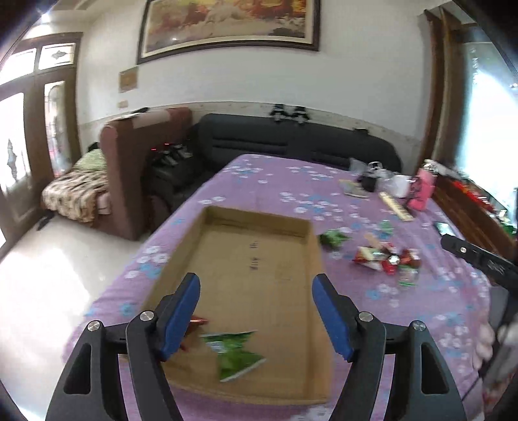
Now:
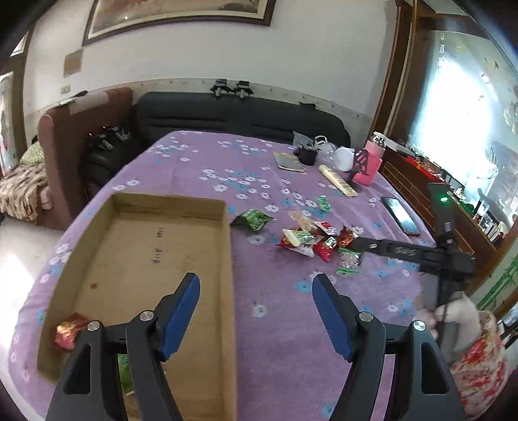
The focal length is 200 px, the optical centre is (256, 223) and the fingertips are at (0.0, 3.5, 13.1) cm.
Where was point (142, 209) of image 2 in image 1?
[232, 223]
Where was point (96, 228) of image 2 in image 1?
[192, 235]
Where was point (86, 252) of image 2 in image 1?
[184, 255]
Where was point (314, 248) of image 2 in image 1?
[382, 263]
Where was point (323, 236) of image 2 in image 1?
[388, 254]
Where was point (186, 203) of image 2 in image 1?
[275, 220]
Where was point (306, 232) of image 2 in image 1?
[376, 249]
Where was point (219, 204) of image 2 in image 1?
[305, 223]
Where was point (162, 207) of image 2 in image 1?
[251, 222]
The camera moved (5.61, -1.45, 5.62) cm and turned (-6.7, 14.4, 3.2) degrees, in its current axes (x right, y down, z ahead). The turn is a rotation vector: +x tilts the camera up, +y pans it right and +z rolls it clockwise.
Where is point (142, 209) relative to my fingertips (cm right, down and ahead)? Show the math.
Same point in image 1: (232, 223)
Lens distortion: too large to triangulate
Depth by eye ≈ 29.6 cm
Right of the camera ≈ -19.0 cm
Down from the camera ≈ -2.4 cm
From the fingertips = (right, down, depth) − fingertips = (-19.0, -2.4, 29.6) − (0.0, 3.5, 13.1) = (-19.0, -5.9, 16.5) cm
Between the fingers? no
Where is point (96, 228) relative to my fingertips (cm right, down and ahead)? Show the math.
Same point in image 1: (192, 235)
Lens distortion: too large to triangulate
Depth by eye ≈ 22.7 cm
Right of the camera ≈ -23.8 cm
Down from the camera ≈ 0.7 cm
From the fingertips = (right, down, depth) − fingertips = (-23.8, 0.7, 22.7) − (0.0, 3.5, 13.1) = (-23.8, -2.8, 9.6) cm
Between the fingers? no
